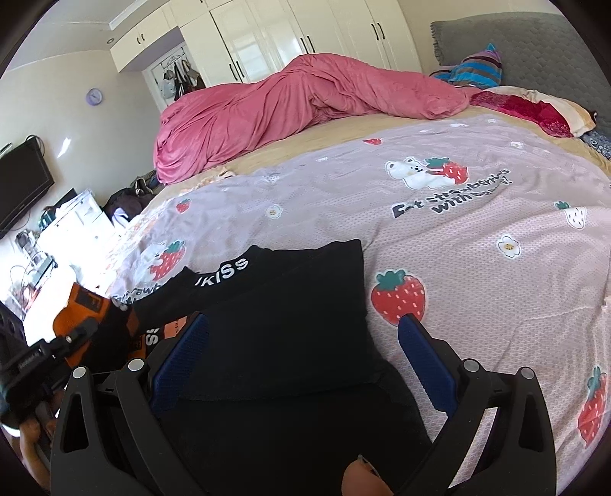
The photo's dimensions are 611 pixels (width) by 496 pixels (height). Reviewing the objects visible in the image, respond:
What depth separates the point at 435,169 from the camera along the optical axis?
14.26 inches

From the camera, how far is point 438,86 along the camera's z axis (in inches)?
27.73

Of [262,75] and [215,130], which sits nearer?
[215,130]

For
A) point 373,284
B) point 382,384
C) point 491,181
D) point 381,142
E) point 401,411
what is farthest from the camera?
point 381,142

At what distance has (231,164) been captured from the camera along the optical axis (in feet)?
3.164

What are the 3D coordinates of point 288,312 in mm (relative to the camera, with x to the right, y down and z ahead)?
(-16, 64, 235)

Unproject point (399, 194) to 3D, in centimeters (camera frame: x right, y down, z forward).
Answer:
(15.0, -8.9, 34.1)

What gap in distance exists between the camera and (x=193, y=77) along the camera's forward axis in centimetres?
223.7

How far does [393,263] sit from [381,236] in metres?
0.048

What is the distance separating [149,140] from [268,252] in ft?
10.074

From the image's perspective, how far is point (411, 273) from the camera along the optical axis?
231 millimetres

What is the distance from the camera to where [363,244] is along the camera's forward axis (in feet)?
0.937

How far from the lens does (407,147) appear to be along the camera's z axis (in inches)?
18.38

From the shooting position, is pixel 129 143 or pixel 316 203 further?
pixel 129 143

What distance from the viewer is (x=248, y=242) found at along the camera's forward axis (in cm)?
38.1

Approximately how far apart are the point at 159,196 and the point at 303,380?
126.8 centimetres

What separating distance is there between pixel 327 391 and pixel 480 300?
6.43 inches

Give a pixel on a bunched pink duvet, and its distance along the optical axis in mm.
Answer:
(290,102), 952 mm
